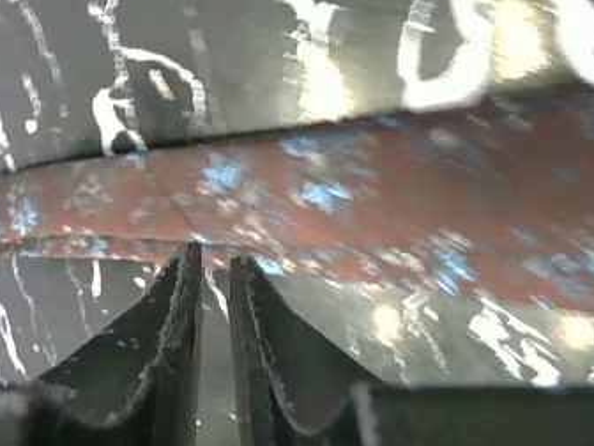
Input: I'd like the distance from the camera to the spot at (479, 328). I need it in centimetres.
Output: approximately 19 cm
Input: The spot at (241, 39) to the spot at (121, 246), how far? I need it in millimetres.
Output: approximately 105 mm
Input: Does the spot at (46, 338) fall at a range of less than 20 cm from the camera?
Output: no
